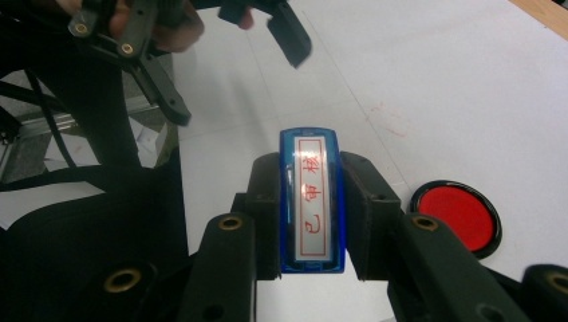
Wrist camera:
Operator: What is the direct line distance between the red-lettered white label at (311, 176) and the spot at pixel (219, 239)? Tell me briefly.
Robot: I'd say 0.038 metres.
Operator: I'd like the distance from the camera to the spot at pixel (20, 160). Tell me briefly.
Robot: 1.207 metres from the camera.
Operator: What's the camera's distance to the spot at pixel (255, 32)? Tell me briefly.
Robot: Its depth is about 0.408 metres.
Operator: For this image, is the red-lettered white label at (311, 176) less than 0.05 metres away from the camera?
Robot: No.
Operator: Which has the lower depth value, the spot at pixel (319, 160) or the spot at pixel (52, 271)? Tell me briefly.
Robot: It looks like the spot at pixel (319, 160) is nearer.
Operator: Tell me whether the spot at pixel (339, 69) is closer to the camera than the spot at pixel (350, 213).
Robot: No.
